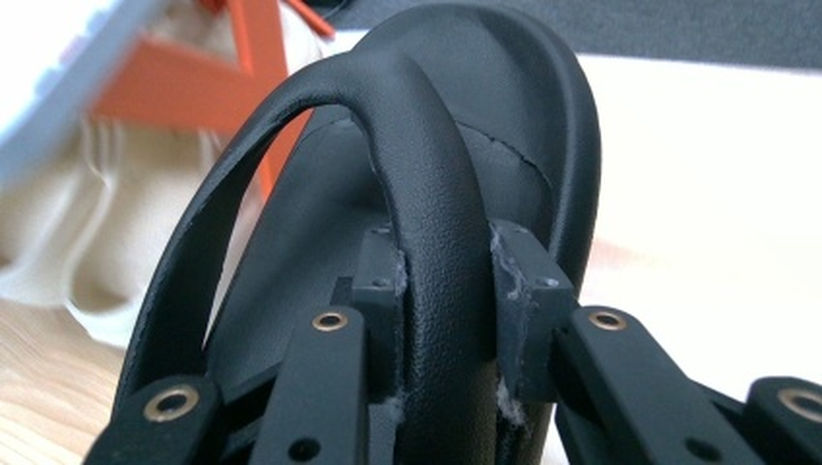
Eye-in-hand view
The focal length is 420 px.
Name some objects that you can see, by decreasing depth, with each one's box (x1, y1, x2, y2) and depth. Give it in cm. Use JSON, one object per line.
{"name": "white shoe", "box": [0, 122, 101, 306], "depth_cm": 28.7}
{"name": "white shoe", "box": [62, 126, 215, 347], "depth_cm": 26.6}
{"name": "orange rack", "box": [91, 0, 308, 196], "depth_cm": 16.2}

